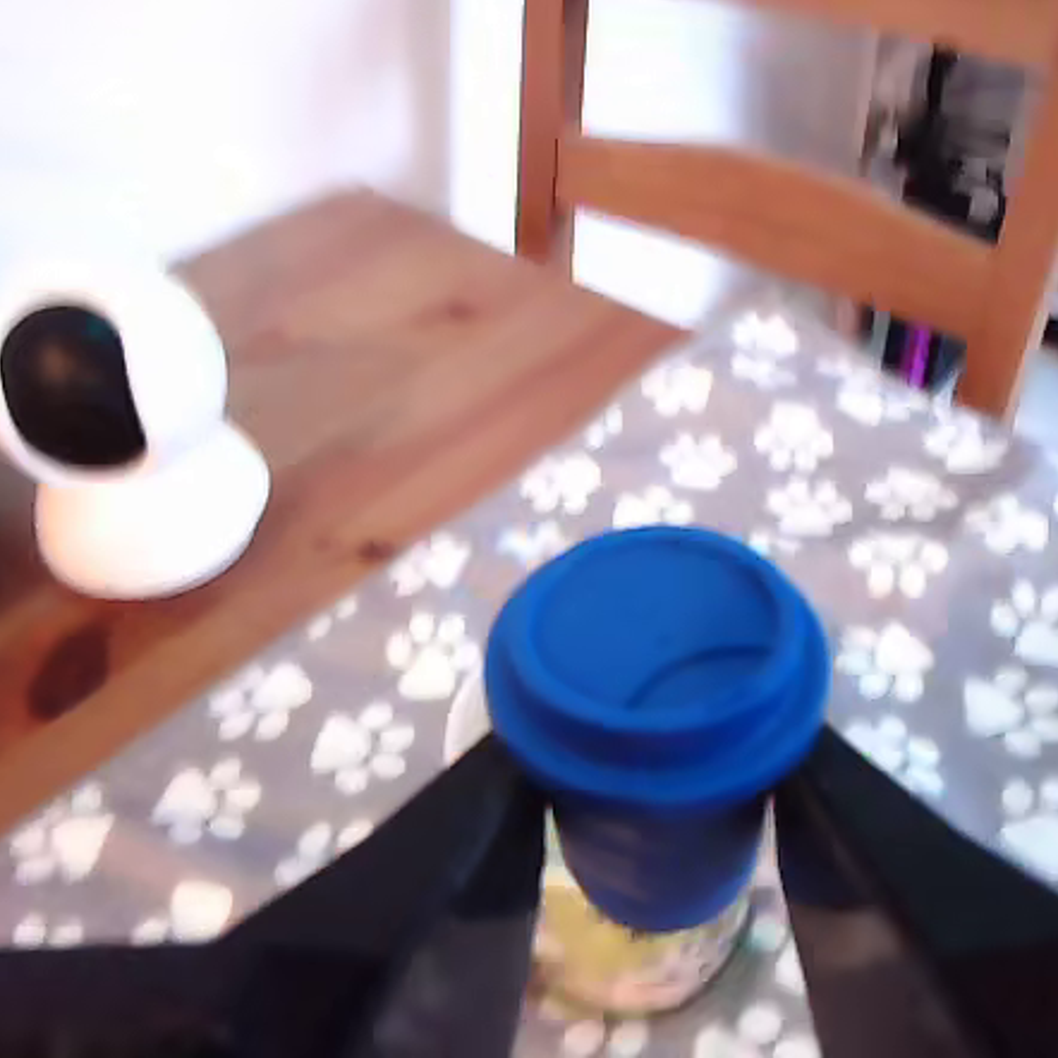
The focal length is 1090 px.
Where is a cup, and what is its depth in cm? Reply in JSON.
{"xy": [659, 673], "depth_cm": 10.0}
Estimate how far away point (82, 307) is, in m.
0.333
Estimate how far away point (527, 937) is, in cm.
11.7
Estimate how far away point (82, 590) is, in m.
0.385
